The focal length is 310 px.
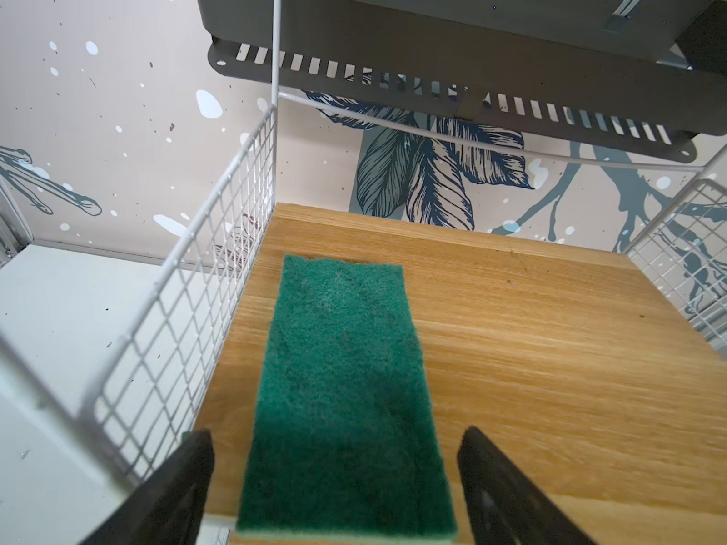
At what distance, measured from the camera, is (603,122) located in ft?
0.862

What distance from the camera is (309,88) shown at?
221 millimetres

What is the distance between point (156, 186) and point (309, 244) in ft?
1.213

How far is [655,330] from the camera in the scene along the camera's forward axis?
0.705ft

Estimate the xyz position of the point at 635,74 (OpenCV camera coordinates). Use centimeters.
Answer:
(17.3, -11.9, 21.3)

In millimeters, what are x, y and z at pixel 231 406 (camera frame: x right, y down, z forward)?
(-58, 54, 128)

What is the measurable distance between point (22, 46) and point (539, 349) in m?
0.588

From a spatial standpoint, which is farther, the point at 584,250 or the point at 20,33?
the point at 20,33

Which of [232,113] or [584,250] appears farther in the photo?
[232,113]

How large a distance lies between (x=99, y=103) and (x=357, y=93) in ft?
1.206

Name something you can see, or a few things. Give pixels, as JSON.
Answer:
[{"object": "shelf", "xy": [191, 283]}]

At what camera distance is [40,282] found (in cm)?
40.6

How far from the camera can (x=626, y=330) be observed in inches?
8.25

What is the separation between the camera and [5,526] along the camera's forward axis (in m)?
0.246

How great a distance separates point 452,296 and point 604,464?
9.7 centimetres

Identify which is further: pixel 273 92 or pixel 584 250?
pixel 584 250

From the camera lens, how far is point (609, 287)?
0.240 meters

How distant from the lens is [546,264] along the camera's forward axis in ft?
0.803
